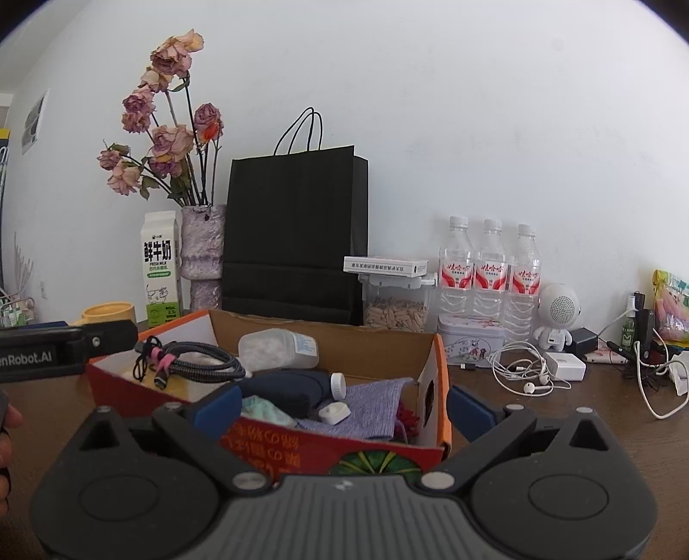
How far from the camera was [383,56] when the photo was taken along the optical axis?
50.3 cm

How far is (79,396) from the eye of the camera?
29.1 centimetres

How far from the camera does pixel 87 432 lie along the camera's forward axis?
6.1 cm

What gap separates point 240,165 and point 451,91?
1.424ft

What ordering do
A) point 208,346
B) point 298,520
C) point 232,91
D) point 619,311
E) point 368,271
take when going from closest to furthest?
point 298,520 → point 208,346 → point 368,271 → point 619,311 → point 232,91

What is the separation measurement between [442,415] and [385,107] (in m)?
0.574

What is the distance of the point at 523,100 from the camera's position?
1.478 feet

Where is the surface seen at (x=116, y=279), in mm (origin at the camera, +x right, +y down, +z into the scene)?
(-743, -104, 846)

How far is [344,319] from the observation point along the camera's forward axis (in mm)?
522

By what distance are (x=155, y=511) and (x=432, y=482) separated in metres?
0.053

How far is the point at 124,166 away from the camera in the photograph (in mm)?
478

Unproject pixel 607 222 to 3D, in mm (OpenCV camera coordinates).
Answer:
(516, -175, 453)

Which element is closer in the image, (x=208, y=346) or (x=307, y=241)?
(x=208, y=346)

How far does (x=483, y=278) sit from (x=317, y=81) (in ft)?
1.724

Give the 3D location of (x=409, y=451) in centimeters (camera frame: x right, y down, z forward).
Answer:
(3.7, 8.0, 16.8)

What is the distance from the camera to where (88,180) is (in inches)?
32.23

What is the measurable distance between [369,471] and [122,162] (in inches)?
26.47

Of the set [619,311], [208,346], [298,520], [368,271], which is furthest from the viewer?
[619,311]

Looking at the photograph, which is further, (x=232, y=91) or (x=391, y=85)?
(x=232, y=91)

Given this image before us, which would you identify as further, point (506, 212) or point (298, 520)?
point (506, 212)

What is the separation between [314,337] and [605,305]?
0.569 m

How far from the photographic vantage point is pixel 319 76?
21.64 inches

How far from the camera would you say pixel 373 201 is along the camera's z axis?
583 mm
